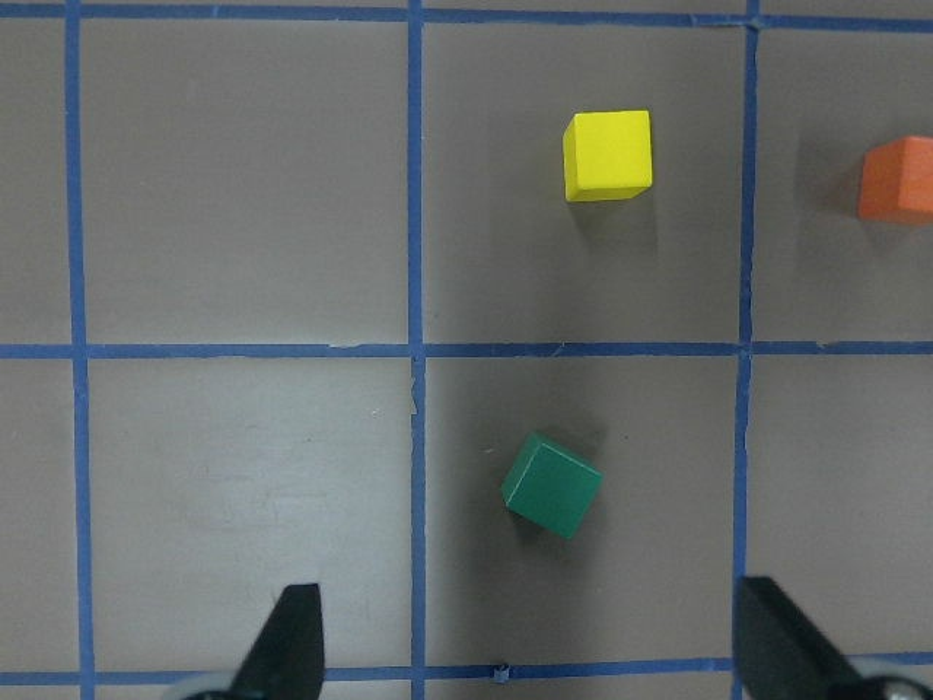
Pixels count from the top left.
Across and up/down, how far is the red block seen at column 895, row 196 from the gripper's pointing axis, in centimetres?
right by 27.3, up by 12.9
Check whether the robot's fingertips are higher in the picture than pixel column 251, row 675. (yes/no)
Yes.
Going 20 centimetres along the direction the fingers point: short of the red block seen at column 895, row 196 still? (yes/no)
Yes.
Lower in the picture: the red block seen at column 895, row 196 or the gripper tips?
The gripper tips.
